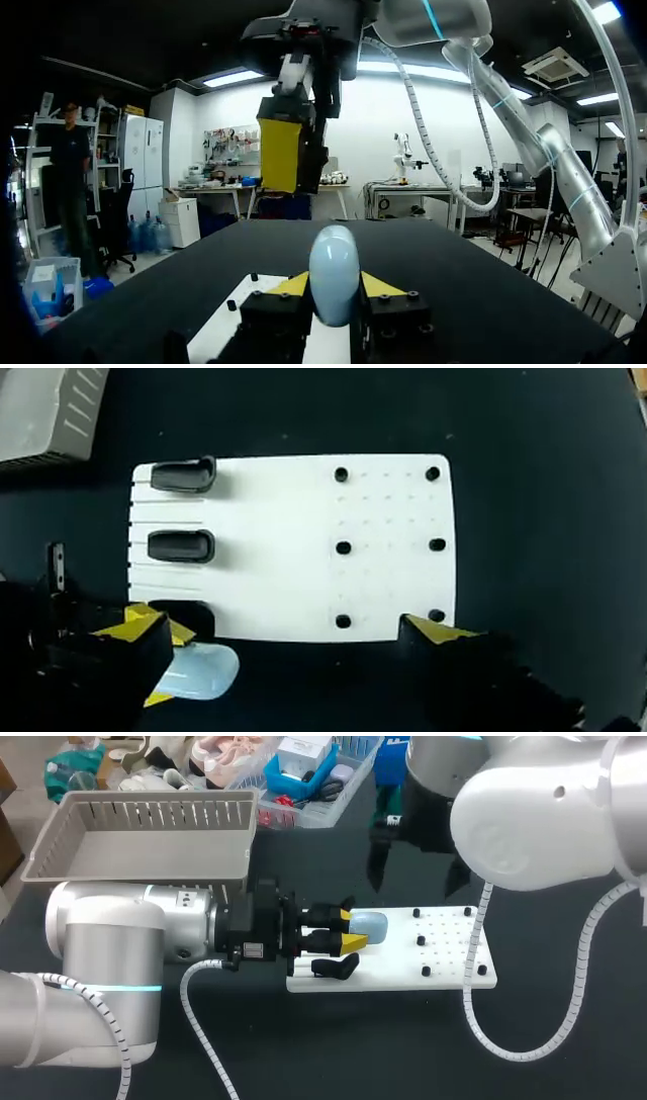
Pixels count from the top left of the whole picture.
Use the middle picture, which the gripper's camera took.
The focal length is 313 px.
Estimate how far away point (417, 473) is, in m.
0.254
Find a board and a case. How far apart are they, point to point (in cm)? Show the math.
Board: at (293, 547), depth: about 25.8 cm
Case: at (196, 671), depth: about 13.5 cm
Gap in the image plane: about 7.0 cm
Depth gap = 25.8 - 13.5 = 12.3 cm
Distance = sqrt(gap in the image plane^2 + depth gap^2) = sqrt(7.0^2 + 12.3^2) = 14.2 cm
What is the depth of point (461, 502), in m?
0.253
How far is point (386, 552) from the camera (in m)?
0.248
